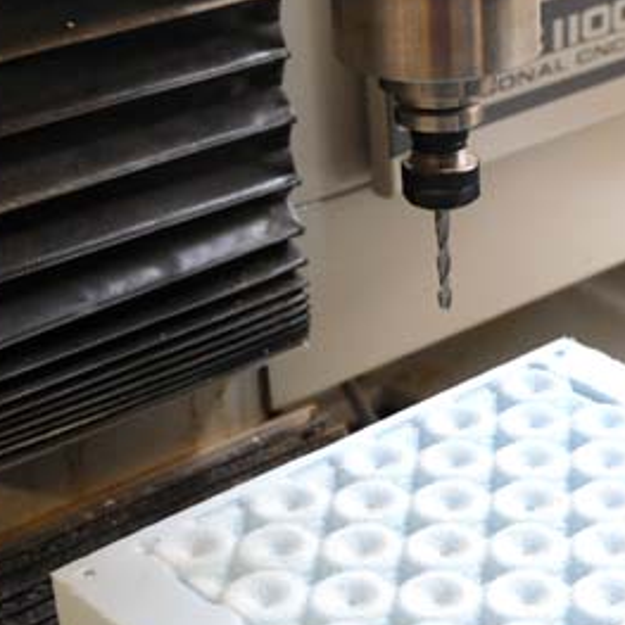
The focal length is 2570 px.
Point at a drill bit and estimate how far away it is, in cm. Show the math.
Pixel: (445, 264)
Opposite edges: (443, 212), (445, 310)
Size in the image = √((445 - 443)² + (310 - 212)²) = 98 px
Physical size ≈ 4.6 cm
Distance from the camera = focal length · physical size / size in the image = 2570 · 4.6 / 98 = 120.6 cm
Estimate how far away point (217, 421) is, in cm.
135.5
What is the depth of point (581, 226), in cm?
154.0
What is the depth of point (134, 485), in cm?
131.4
